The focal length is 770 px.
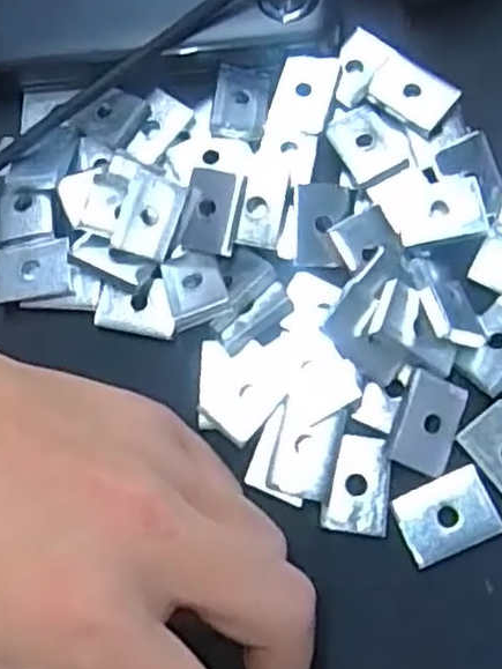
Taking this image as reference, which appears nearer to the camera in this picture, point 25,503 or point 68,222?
point 25,503

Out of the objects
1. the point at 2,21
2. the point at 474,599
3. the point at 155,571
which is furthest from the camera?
the point at 2,21

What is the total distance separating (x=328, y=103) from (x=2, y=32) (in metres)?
0.121

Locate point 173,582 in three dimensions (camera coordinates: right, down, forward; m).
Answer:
(-0.018, 0.057, 0.194)

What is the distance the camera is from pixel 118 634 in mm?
182

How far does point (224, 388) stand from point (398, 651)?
89 millimetres

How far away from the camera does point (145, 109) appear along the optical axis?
0.266 m

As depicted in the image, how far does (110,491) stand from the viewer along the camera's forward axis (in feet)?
0.647

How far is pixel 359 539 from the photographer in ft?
0.797

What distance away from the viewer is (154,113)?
10.53 inches

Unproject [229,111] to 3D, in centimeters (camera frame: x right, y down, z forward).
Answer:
(-0.8, -7.8, 25.9)

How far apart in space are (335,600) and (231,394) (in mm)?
67

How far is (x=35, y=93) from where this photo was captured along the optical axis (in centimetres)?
28.2

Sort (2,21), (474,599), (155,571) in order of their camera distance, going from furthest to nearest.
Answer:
(2,21)
(474,599)
(155,571)

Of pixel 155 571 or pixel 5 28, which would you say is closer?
pixel 155 571

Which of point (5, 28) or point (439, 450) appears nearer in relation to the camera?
point (439, 450)

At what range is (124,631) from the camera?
0.599 feet

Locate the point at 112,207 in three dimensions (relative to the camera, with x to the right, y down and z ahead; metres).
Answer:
(-0.047, -0.043, 0.255)

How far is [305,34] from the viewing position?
0.258 meters

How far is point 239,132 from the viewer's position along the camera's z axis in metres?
0.262

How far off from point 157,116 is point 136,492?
0.445ft

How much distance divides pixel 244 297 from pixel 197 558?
0.086 m

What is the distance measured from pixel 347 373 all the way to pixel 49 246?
110mm
